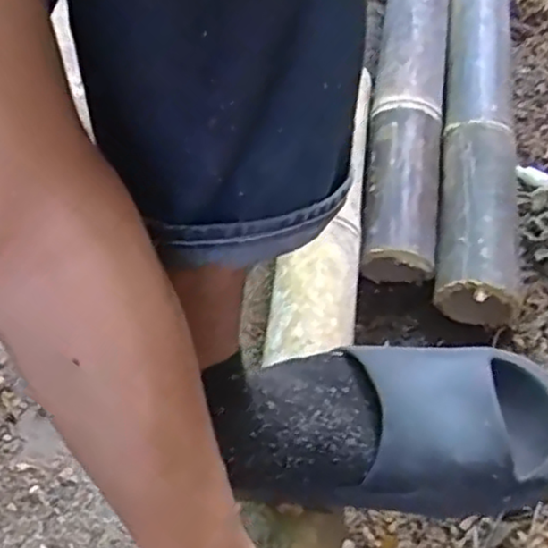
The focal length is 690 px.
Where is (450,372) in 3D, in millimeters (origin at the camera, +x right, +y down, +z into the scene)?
(130, 72, 503)

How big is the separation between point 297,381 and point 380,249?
23.5 centimetres

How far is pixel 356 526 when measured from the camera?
0.631 m

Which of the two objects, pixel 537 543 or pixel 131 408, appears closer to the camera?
pixel 131 408

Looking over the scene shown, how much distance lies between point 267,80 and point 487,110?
520 millimetres

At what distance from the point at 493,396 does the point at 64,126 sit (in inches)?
13.59

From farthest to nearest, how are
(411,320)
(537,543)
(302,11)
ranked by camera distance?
(411,320)
(537,543)
(302,11)

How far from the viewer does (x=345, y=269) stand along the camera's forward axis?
0.656 meters

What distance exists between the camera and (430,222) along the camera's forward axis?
727 millimetres

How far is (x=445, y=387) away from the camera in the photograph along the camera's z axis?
0.491 metres

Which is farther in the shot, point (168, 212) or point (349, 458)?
point (349, 458)

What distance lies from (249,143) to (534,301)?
1.526 ft

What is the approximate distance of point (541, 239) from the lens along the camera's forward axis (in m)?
0.732

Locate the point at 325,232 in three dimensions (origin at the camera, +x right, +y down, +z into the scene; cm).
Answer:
(5.1, -4.0, 66.1)

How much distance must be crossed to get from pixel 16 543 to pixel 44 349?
14.48 inches

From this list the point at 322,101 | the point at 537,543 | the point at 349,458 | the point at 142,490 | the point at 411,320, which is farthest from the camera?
the point at 411,320

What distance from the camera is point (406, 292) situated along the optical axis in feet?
2.455

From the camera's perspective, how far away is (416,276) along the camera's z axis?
0.733 meters

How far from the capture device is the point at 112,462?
363 mm

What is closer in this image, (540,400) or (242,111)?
(242,111)

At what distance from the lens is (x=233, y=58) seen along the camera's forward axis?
0.303 m

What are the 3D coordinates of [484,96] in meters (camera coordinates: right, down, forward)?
(0.242, -0.204, 0.770)

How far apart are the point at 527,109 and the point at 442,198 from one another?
23.7cm
